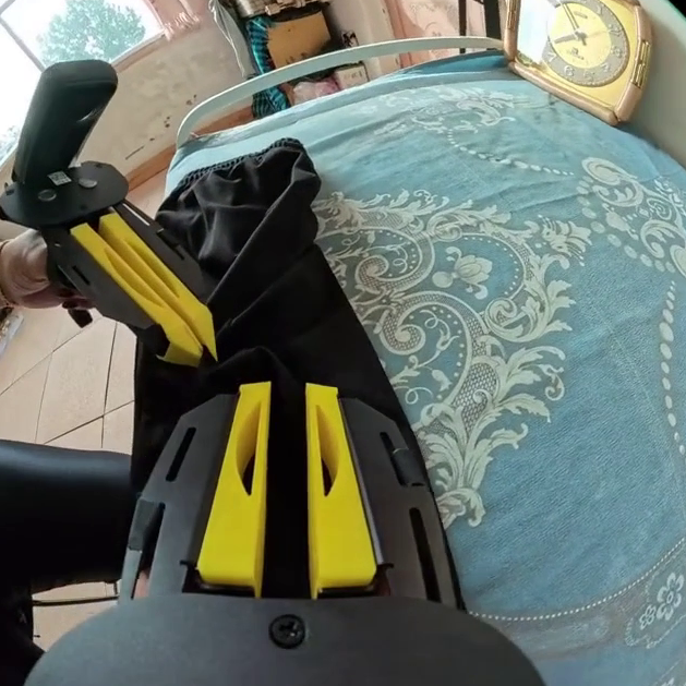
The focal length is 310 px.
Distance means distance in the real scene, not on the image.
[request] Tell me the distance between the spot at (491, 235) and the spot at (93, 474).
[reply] About 0.399 m apart.
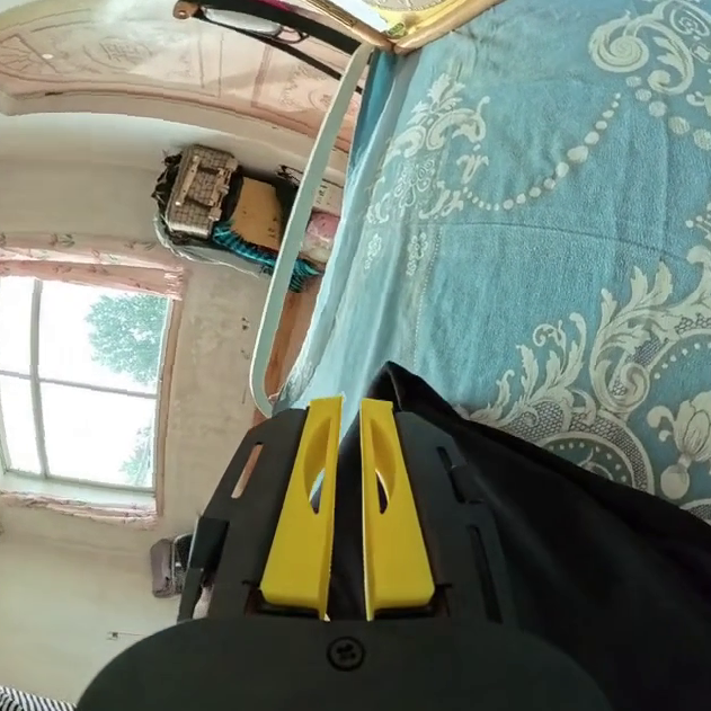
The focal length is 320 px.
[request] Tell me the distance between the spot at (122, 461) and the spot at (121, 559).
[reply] About 1.059 m apart.
